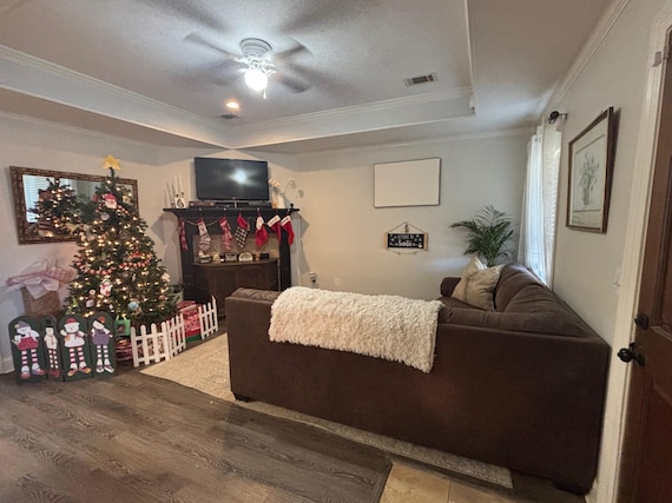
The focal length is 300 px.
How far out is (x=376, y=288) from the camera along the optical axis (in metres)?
4.61

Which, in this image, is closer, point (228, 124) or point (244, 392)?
point (244, 392)

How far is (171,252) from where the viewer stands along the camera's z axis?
4497 millimetres

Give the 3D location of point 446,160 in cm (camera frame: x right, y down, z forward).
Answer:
(150, -121, 400)

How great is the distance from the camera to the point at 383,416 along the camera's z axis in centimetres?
179

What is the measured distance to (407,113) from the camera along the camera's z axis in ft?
11.2

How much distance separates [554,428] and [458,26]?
2554mm

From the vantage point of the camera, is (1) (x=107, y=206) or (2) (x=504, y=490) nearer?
(2) (x=504, y=490)

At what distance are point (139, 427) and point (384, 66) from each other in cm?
340

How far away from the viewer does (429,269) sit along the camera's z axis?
421cm

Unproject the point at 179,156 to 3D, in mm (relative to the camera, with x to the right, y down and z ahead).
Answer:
(-2195, -1339, 4384)

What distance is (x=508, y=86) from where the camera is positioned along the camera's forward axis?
242 cm

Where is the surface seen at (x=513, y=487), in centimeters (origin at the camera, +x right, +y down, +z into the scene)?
(94, 125, 149)

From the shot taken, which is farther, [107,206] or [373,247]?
[373,247]

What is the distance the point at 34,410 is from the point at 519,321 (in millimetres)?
3348

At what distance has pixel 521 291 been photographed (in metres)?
2.03

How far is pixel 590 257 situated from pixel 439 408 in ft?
3.93

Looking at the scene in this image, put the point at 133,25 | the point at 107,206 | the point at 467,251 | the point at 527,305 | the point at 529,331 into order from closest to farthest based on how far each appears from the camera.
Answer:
1. the point at 529,331
2. the point at 527,305
3. the point at 133,25
4. the point at 107,206
5. the point at 467,251

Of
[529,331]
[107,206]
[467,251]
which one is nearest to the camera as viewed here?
[529,331]

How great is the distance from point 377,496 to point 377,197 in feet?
11.8

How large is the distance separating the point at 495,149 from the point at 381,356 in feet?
10.9

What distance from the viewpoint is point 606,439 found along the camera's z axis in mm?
1261

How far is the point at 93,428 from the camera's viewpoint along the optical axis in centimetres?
205
